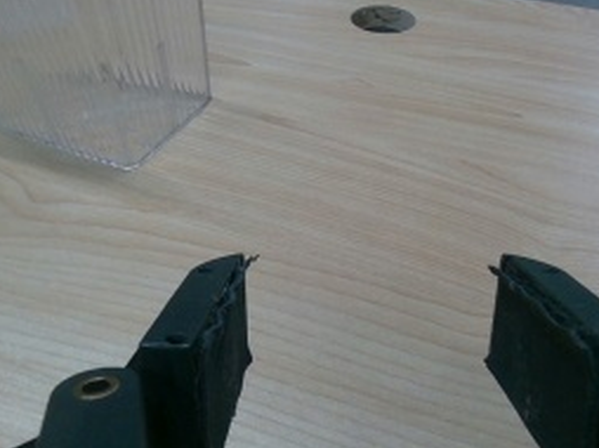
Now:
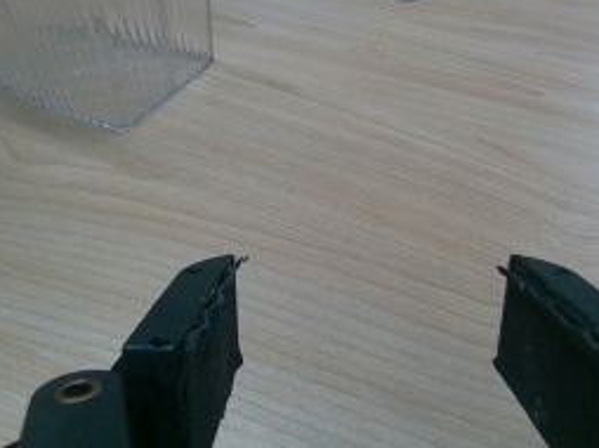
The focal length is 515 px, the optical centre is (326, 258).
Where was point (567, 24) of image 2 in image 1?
[543, 48]
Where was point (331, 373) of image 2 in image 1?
[329, 385]
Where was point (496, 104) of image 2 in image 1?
[477, 128]
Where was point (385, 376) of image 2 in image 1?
[379, 385]
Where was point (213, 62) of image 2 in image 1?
[211, 100]
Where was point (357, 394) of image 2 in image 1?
[353, 403]
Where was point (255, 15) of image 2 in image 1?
[249, 54]
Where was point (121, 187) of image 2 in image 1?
[130, 221]
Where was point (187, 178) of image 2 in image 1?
[190, 210]
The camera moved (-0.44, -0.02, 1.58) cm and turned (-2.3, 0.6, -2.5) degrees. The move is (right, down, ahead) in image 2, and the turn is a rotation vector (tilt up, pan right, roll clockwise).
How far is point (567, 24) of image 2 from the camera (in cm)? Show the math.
In image 1: (543, 48)
Lens distortion: small
Corrected for the turn = (543, 48) rotated by (2.3, -0.6, 2.5) degrees = (550, 34)
Shift in x = 550 − 567 = -17 px
Pixels from centre = 550 − 326 = 224 px
Depth = (focal length × move right − pixels from centre × move ahead) ÷ shift = (515 × (-0.44) − 224 × 1.58) ÷ (-17) = (-226.6 − 353.92) ÷ (-17) = -580.52 ÷ (-17) = 34.1 cm
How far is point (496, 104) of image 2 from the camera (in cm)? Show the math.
In image 1: (477, 128)
Lens distortion: small
Corrected for the turn = (477, 128) rotated by (2.3, -0.6, 2.5) degrees = (479, 113)
Shift in x = 479 − 496 = -17 px
Pixels from centre = 479 − 326 = 153 px
Depth = (focal length × move right − pixels from centre × move ahead) ÷ shift = (515 × (-0.44) − 153 × 1.58) ÷ (-17) = (-226.6 − 241.74) ÷ (-17) = -468.34 ÷ (-17) = 27.5 cm
